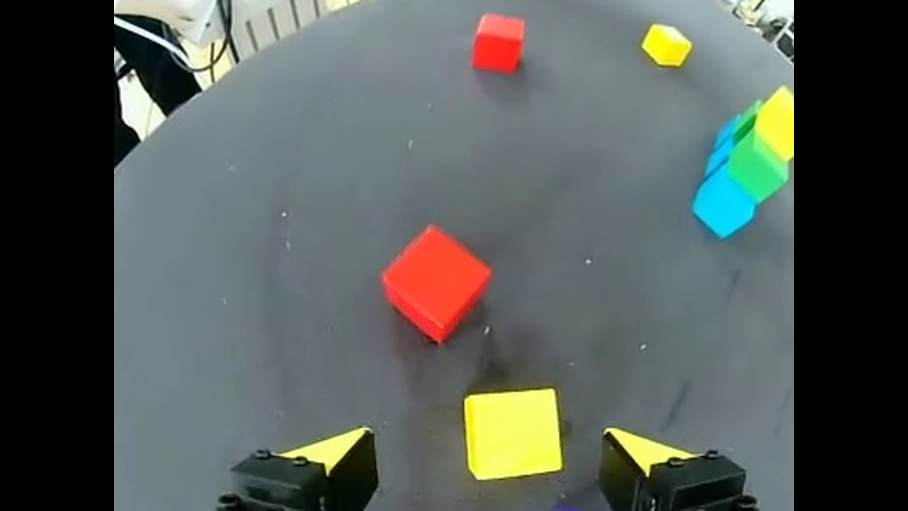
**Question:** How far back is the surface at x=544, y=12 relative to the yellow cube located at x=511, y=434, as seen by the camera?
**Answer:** about 167 mm

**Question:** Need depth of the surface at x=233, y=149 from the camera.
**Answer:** about 197 mm

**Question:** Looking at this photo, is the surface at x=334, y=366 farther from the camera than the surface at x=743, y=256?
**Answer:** no

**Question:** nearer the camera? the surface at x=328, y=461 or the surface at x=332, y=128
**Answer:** the surface at x=328, y=461

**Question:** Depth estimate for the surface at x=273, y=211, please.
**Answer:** about 178 mm

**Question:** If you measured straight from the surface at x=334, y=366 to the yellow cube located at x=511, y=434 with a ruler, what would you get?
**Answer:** about 81 mm

